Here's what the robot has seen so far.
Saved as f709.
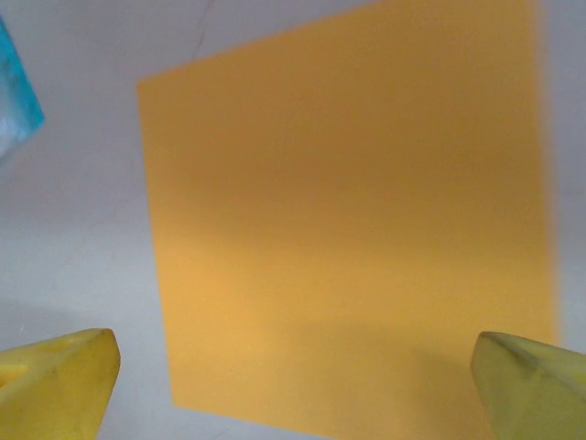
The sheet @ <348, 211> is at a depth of 16.2 centimeters.
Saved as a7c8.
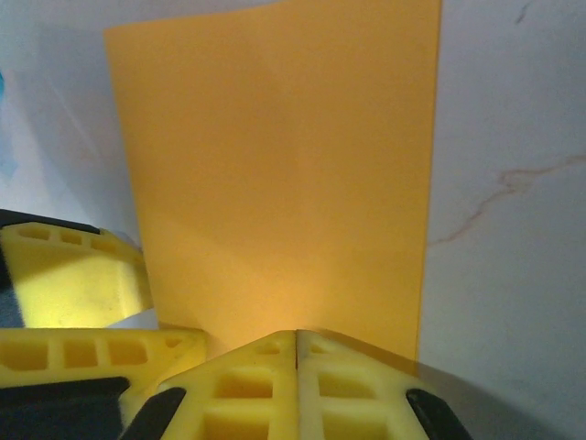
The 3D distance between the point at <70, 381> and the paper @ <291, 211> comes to 6.6 centimeters.
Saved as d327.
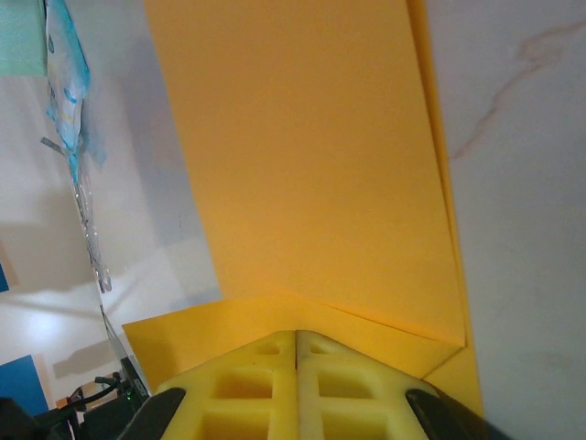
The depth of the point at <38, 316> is 63.0 centimeters.
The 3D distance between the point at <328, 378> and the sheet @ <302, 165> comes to 4.4 centimeters.
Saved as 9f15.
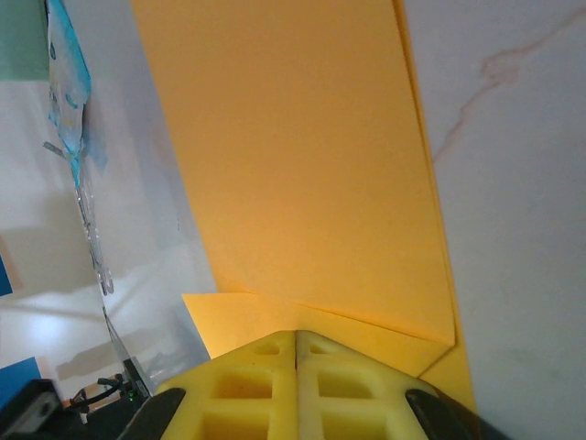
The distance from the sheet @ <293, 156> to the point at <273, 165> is 0.9 centimeters.
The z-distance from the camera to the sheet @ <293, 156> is 8.1 centimeters.
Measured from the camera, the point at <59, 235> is 64.0 centimeters away.
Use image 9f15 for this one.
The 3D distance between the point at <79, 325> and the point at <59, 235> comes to 17.6 centimeters.
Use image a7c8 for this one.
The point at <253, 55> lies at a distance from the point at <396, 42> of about 3.7 centimeters.
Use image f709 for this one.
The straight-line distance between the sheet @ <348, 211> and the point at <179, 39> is 13.1 centimeters.
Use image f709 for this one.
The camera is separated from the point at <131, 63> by 21.0 centimeters.
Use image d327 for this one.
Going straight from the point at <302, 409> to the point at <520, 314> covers 3.6 centimeters.
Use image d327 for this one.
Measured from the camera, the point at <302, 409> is 5.9 centimeters away.
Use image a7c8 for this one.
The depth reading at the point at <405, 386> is 6.5 centimeters.
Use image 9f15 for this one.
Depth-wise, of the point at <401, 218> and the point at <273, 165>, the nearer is the point at <401, 218>.
